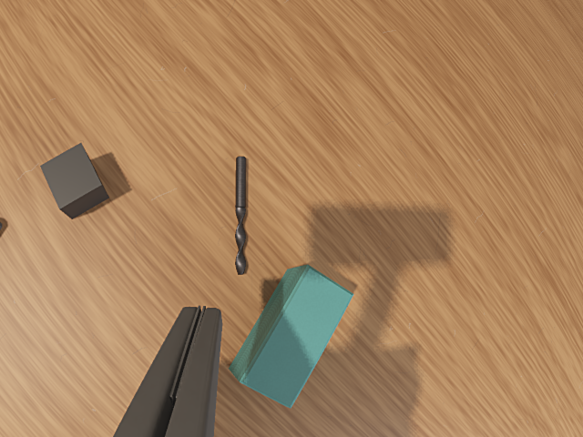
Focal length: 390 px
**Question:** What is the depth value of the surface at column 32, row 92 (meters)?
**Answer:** 0.168 m

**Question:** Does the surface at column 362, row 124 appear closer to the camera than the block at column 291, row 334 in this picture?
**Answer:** nope

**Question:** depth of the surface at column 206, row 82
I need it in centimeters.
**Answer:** 19.8 cm

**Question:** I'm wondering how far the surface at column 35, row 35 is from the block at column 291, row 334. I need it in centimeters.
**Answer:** 21.0 cm

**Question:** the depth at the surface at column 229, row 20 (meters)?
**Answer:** 0.210 m

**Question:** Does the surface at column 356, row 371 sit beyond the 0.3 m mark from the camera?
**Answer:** nope

